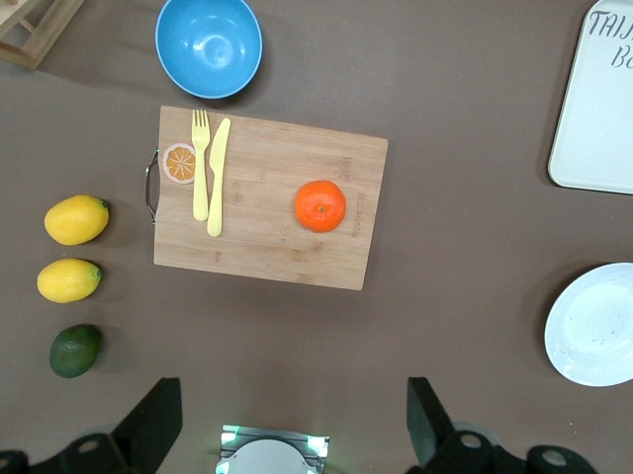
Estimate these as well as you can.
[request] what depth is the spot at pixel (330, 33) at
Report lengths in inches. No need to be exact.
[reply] Roughly 21 inches.
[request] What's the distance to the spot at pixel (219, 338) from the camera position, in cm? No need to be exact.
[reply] Roughly 64 centimetres.
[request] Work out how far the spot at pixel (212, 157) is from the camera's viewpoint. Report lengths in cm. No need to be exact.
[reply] Roughly 55 centimetres.
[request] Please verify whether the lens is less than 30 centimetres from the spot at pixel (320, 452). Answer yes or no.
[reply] No.
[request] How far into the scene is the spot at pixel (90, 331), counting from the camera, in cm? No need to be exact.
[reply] Roughly 61 centimetres.
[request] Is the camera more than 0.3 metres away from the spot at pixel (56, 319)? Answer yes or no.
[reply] Yes.
